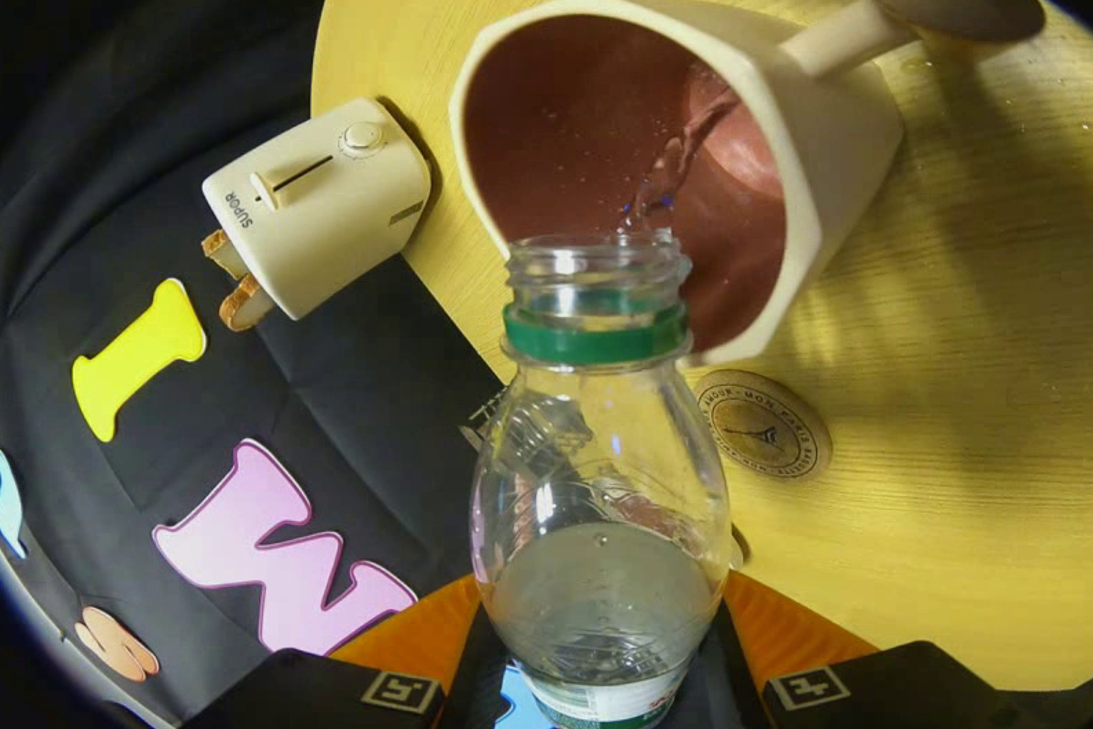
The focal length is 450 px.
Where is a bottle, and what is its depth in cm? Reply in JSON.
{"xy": [598, 521], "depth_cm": 7.6}
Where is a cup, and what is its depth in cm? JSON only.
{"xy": [681, 163], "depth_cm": 13.6}
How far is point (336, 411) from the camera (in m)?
0.534
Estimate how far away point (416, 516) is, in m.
0.557
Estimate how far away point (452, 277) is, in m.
0.458
